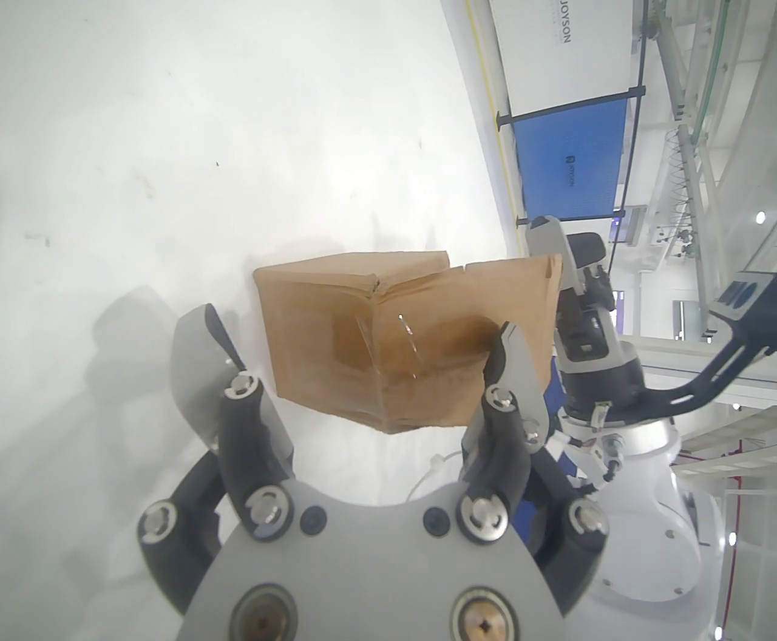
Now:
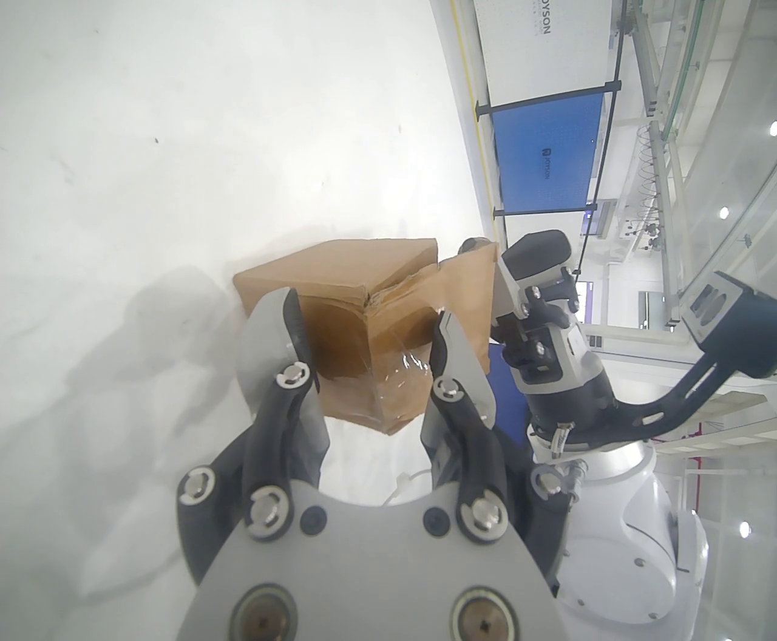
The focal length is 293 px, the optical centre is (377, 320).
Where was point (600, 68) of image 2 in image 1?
[623, 73]
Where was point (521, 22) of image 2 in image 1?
[540, 32]
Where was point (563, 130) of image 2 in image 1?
[587, 136]
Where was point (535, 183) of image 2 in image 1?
[559, 191]
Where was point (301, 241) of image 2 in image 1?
[330, 249]
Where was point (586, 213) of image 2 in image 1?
[614, 220]
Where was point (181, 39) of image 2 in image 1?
[231, 74]
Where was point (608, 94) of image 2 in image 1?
[633, 100]
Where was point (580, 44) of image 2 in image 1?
[602, 51]
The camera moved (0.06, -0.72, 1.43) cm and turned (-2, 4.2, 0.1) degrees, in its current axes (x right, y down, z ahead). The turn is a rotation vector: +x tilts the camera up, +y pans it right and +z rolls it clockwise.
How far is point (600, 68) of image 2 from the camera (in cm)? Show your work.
Match in image 1: (623, 73)
Lens distortion: too large to triangulate
Depth ≈ 214.1 cm
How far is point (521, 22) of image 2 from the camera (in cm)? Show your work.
Match in image 1: (540, 32)
Lens distortion: too large to triangulate
Depth ≈ 207.9 cm
